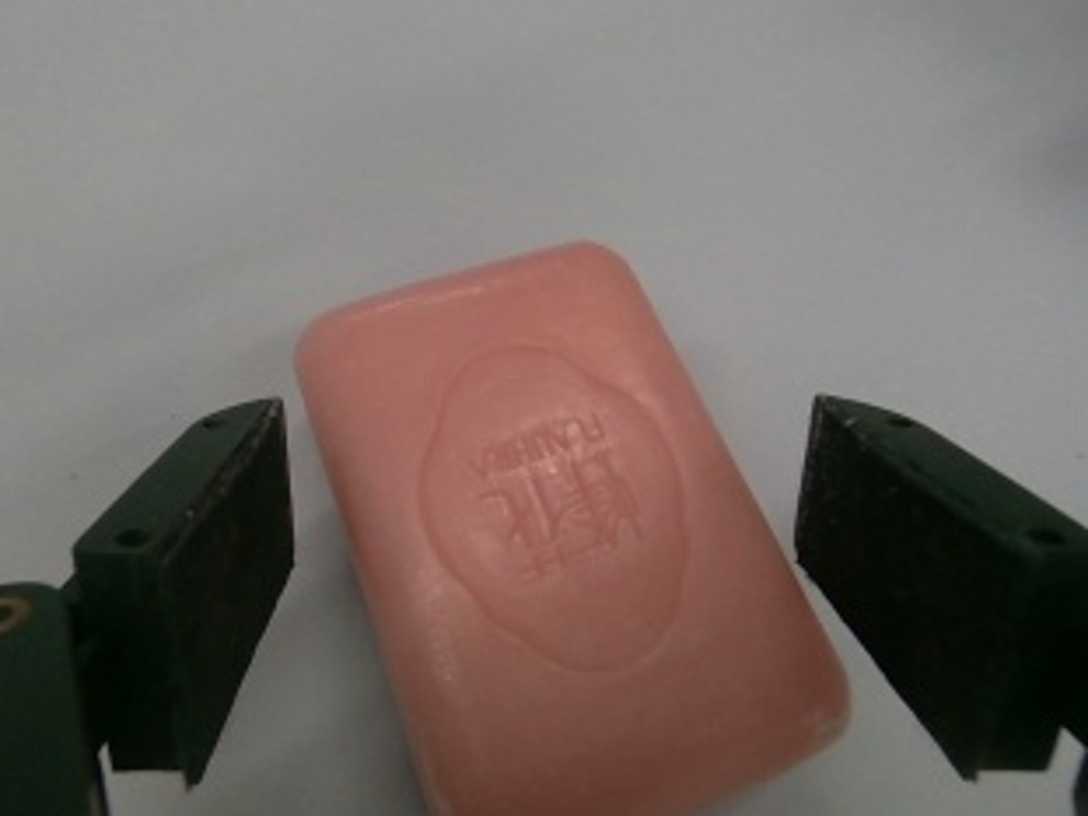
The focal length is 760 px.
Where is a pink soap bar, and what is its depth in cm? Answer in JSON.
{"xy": [617, 674], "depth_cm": 9.1}
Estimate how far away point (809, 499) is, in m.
0.094
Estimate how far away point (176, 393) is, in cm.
13.2
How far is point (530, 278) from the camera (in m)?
0.114
